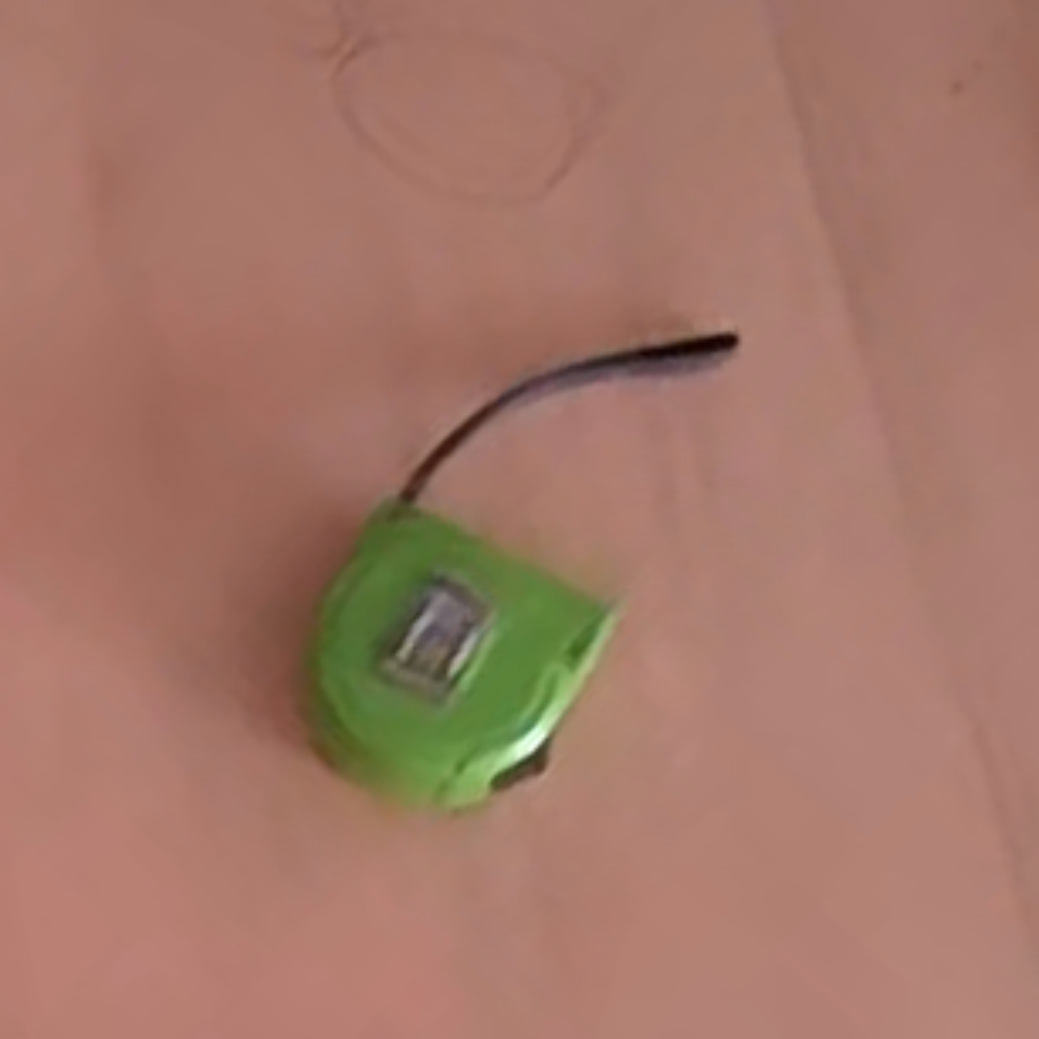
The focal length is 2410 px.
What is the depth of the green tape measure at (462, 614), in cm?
70.2
